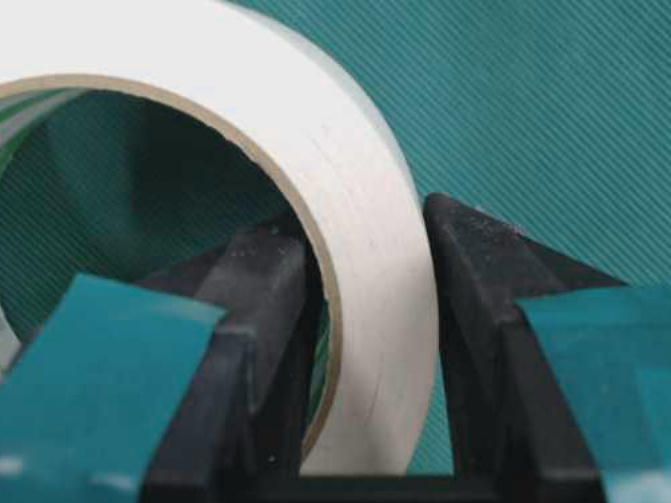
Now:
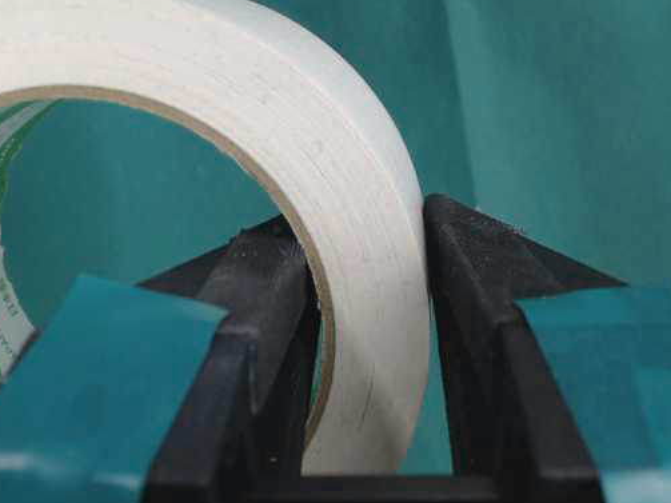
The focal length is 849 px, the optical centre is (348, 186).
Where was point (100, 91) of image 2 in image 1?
moved
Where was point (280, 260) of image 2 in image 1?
on the gripper
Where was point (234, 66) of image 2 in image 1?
moved
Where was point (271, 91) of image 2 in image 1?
moved
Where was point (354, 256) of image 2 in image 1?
moved
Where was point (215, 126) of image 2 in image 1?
moved
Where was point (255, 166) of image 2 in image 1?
moved
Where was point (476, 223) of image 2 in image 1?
on the gripper
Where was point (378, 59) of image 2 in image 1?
out of view
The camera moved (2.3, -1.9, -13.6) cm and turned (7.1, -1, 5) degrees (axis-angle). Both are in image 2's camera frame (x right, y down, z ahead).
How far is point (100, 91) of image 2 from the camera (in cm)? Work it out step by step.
In image 1: it moved, so can't triangulate
Depth by eye ≈ 11.7 cm
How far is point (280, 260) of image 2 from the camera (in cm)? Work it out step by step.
In image 1: it moves with the camera, so can't triangulate
Depth by eye ≈ 11.4 cm
